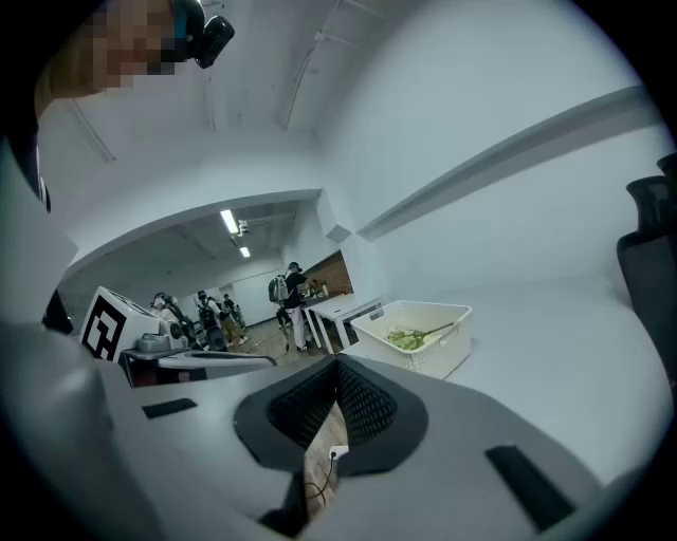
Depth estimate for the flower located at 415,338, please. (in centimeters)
44.1
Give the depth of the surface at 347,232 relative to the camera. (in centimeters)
183.9
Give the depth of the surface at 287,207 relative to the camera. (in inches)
143.5
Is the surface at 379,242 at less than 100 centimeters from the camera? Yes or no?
No
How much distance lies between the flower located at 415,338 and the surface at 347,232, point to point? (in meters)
1.554
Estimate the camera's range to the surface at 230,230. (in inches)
129.4
